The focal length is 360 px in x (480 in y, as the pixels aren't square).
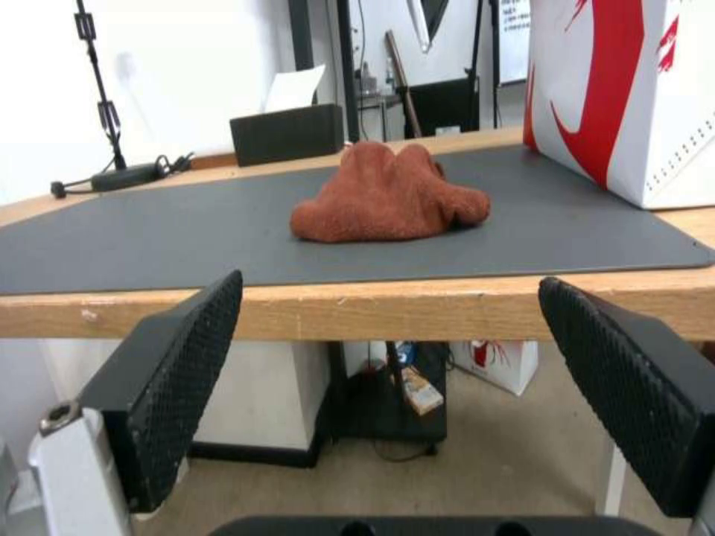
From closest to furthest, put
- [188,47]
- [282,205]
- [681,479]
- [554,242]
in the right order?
[681,479], [554,242], [282,205], [188,47]

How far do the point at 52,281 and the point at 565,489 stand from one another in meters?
1.134

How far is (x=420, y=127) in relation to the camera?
8.970 ft

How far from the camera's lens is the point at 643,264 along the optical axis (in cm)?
18.1

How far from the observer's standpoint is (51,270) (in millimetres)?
312

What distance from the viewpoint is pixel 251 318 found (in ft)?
0.705

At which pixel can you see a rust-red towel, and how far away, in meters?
(387,197), 0.289 meters

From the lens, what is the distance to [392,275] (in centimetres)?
21.4

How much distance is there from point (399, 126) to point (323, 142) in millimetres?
2017

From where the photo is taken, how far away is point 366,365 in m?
1.300

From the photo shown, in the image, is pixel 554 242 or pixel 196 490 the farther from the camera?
pixel 196 490

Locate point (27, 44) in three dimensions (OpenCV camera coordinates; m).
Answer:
(-0.907, -0.467, 0.997)

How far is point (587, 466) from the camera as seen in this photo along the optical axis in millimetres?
1013

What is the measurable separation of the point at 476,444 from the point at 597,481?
0.316 m

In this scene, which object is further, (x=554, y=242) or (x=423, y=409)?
(x=423, y=409)

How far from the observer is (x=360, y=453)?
45.76 inches

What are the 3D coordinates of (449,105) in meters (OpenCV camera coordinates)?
(0.656, -0.902, 2.634)

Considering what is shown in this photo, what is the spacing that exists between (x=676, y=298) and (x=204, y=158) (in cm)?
93.0
